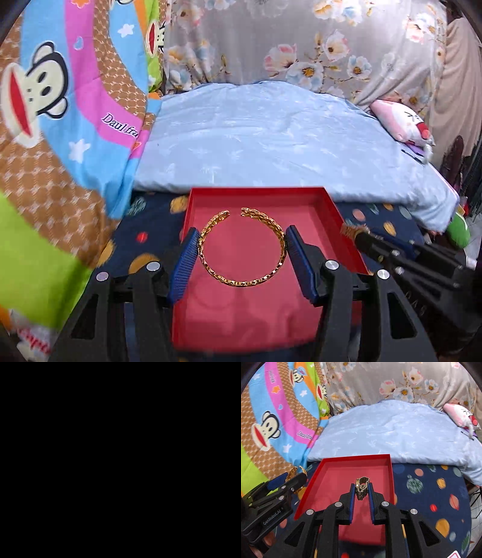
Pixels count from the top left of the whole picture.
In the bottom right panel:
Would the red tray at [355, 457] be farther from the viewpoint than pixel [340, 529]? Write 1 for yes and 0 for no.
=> 1
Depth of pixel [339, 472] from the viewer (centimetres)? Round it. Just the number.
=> 32
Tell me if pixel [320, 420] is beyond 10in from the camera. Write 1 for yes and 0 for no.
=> 1
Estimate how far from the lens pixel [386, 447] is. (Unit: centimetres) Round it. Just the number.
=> 33
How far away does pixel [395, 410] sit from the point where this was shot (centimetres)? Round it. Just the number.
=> 69
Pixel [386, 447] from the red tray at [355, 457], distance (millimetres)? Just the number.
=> 119
